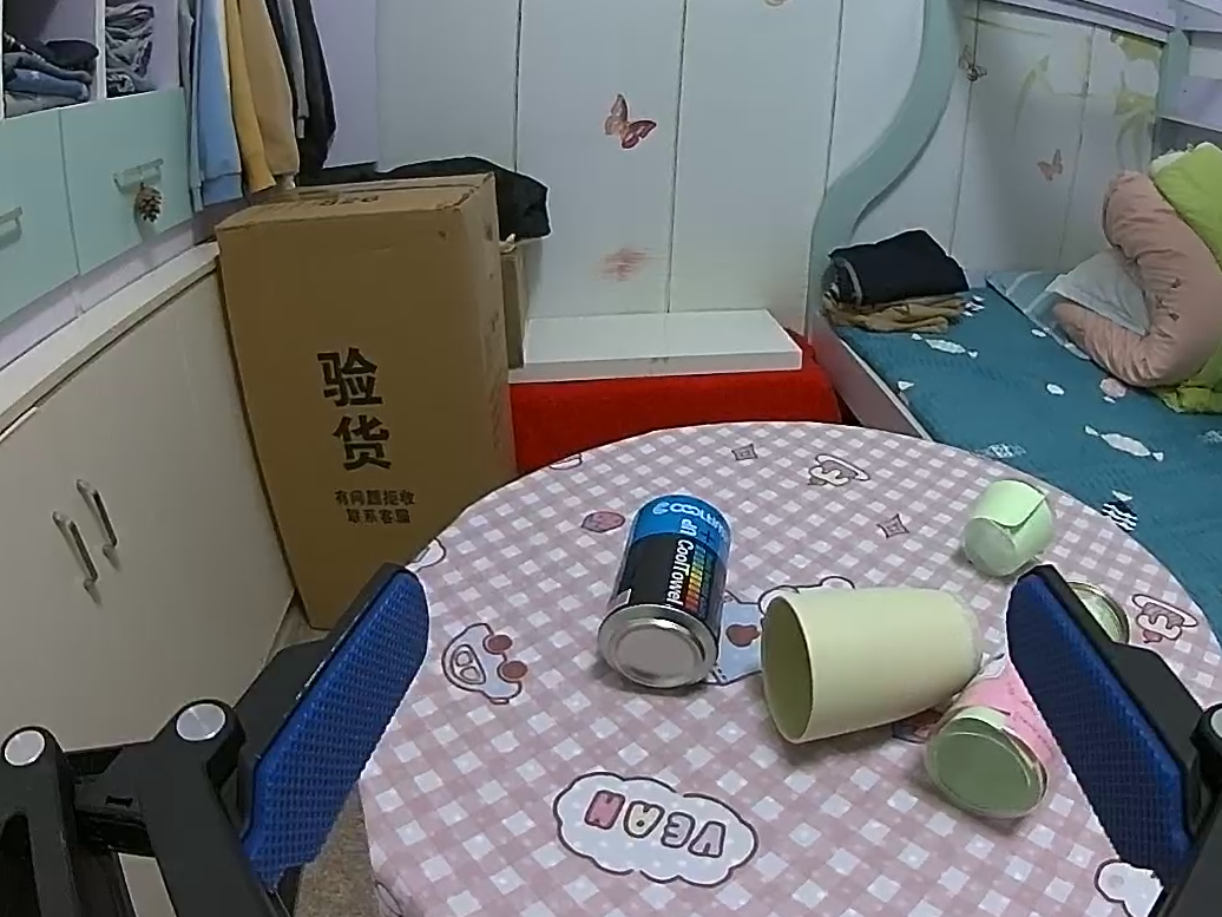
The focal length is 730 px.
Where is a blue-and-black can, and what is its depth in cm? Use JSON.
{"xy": [667, 590], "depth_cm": 37.7}
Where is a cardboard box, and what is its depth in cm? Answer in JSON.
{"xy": [372, 381], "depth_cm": 111.3}
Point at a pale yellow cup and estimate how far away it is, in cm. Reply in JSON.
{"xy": [873, 659], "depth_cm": 33.1}
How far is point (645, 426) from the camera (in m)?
1.610
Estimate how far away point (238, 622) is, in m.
1.005
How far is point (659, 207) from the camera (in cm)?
183.0
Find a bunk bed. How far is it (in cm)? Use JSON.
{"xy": [1186, 452], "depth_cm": 122.0}
